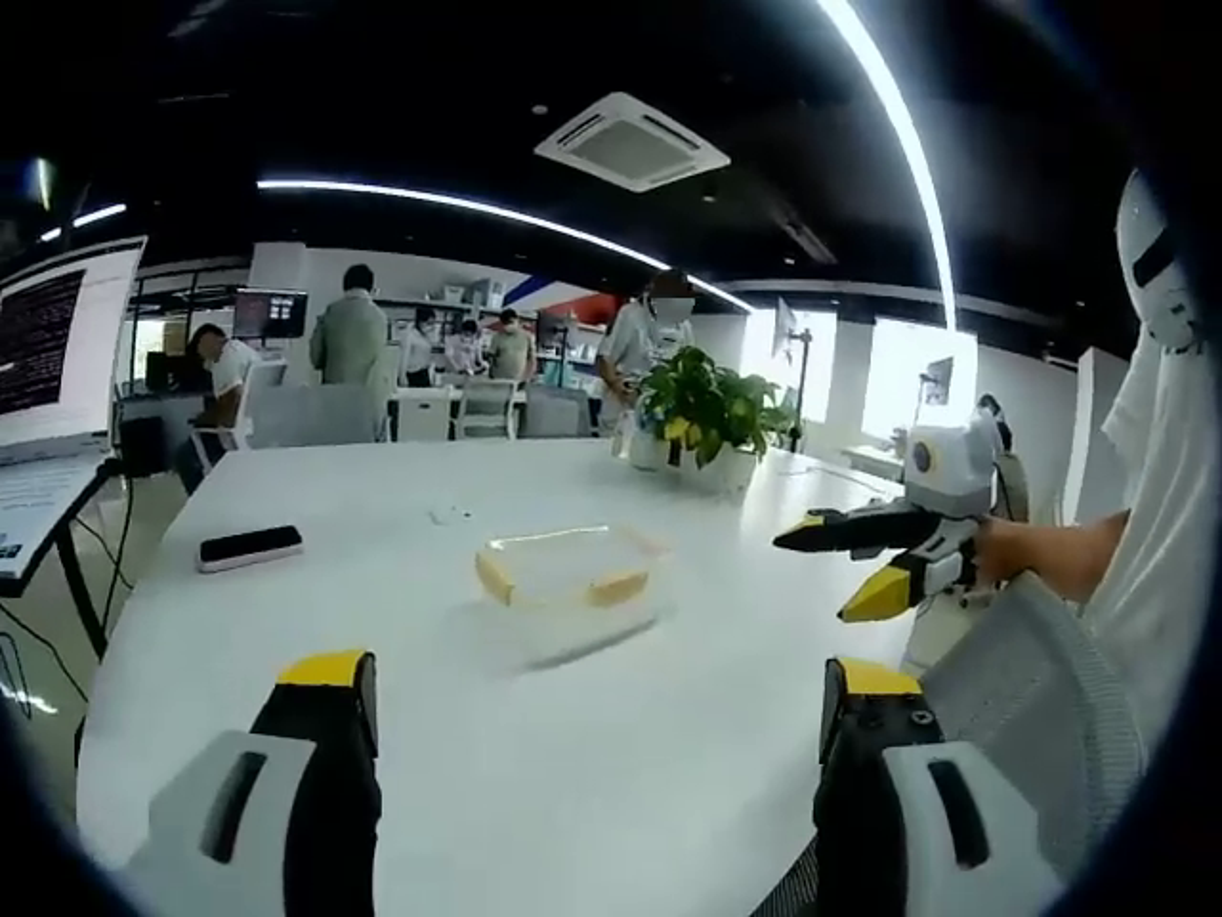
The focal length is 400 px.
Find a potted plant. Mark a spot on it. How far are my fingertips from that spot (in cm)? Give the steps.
Where the fingertips would meet: pixel (596, 628), depth: about 12.4 cm
Potted plant: pixel (718, 415), depth: about 86.2 cm
Forward = object depth - fingertip depth = 86.2 - 12.4 = 73.8 cm
Right of the fingertips: about 25.5 cm
Down from the fingertips: about -17.6 cm
Straight-line distance = sqrt(forward^2 + right^2 + down^2) = sqrt(73.8^2 + 25.5^2 + (-17.6)^2) = 80.0 cm
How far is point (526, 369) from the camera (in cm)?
442.9
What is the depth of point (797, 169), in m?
2.45
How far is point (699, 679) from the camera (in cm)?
30.4
